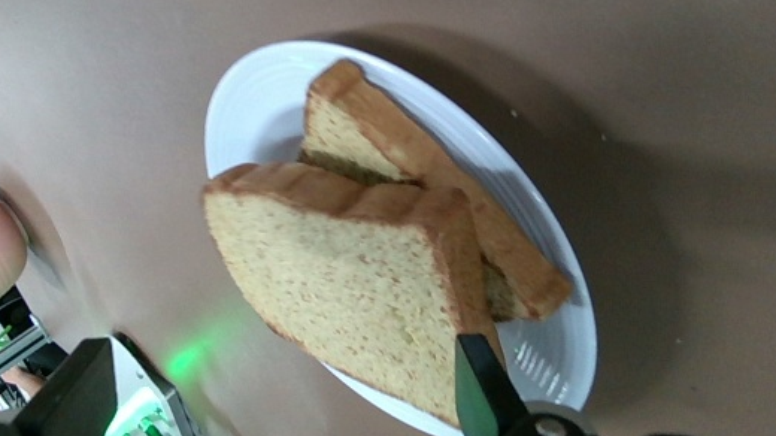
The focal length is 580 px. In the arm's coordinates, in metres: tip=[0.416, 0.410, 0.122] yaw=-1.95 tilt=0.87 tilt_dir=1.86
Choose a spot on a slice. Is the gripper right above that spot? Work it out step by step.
Slice: at (361, 273)
Going straight down, the gripper lands at: (393, 246)
Error right in the image ~ -0.013 m
Error up in the image ~ -0.024 m
Image right, in the arm's axes = (cos(yaw), sin(yaw)) = (cos(-1.95), sin(-1.95)) = (-0.370, -0.929)
Image up, in the arm's axes = (-sin(yaw), cos(yaw)) = (0.929, -0.370)
Move = error right * image right + error up * image up = -0.013 * (-0.370, -0.929) + (-0.024) * (0.929, -0.370) = (-0.017, 0.021) m
New position = tip + move = (0.416, 0.410) + (-0.017, 0.021) = (0.399, 0.431) m
Distance to move = sqrt((-0.017)**2 + 0.021**2) = 0.027 m
Lined up (within 0.02 m)? 0.027 >= 0.02, so no
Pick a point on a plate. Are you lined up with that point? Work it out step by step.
Plate: at (255, 108)
Going straight down, the gripper lands at: (393, 246)
Error right in the image ~ -0.111 m
Error up in the image ~ -0.010 m (measured parallel to the ground, though from here the point appears above the landing spot)
Image right, in the arm's axes = (cos(yaw), sin(yaw)) = (cos(-1.95), sin(-1.95)) = (-0.370, -0.929)
Image up, in the arm's axes = (-sin(yaw), cos(yaw)) = (0.929, -0.370)
Move = error right * image right + error up * image up = -0.111 * (-0.370, -0.929) + (-0.010) * (0.929, -0.370) = (0.032, 0.107) m
New position = tip + move = (0.416, 0.410) + (0.032, 0.107) = (0.448, 0.517) m
Distance to move = sqrt(0.032**2 + 0.107**2) = 0.112 m
Lined up (within 0.02 m)? 0.112 >= 0.02, so no
